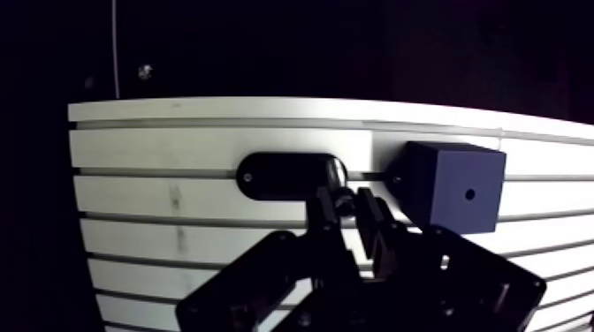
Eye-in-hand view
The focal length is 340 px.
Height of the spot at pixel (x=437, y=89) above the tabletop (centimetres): 0.0
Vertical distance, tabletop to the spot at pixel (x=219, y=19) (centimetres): 0.0
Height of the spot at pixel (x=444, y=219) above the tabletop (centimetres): 7.1
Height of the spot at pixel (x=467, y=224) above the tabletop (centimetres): 7.1
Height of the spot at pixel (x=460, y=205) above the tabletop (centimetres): 7.1
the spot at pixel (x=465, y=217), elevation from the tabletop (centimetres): 7.1
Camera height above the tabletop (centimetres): 32.0
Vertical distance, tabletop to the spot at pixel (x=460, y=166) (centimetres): 7.2
